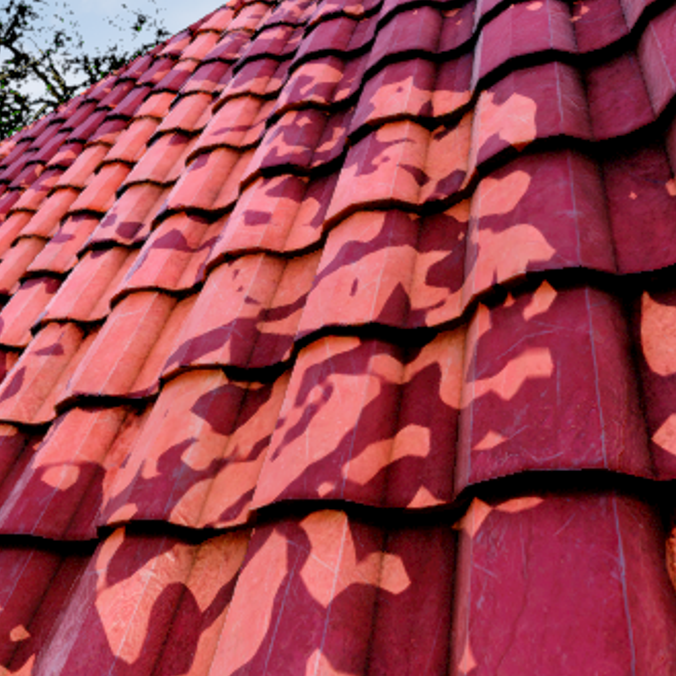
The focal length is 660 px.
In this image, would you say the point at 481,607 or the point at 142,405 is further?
the point at 142,405

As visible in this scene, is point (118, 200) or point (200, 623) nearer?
point (200, 623)

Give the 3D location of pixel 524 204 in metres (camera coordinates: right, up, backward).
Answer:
(0.49, 0.35, -1.68)

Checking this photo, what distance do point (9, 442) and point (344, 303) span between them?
155 cm

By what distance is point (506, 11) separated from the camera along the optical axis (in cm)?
240

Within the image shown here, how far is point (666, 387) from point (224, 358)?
4.07ft

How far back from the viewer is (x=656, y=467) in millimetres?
1217

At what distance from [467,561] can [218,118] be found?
2811mm

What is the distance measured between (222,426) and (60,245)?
2169 millimetres

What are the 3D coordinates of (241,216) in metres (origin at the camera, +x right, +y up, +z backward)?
(-0.38, 0.48, -2.52)

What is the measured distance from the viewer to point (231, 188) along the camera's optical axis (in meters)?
2.99

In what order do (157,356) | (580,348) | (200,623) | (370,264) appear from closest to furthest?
(580,348) → (200,623) → (370,264) → (157,356)

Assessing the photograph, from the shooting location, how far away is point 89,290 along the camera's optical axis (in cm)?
302

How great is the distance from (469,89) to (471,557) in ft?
5.60

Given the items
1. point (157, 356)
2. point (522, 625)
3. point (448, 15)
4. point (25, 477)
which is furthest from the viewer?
point (448, 15)

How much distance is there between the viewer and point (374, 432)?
5.23 ft

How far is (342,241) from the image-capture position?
6.82 feet

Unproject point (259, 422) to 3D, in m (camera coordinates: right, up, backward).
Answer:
(-0.23, -0.23, -1.93)

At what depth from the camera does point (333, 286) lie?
1.92 metres

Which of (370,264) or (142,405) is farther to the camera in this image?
(142,405)

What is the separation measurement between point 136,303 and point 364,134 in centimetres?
113

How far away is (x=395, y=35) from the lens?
2.79 metres

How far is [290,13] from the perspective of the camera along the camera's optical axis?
408 cm
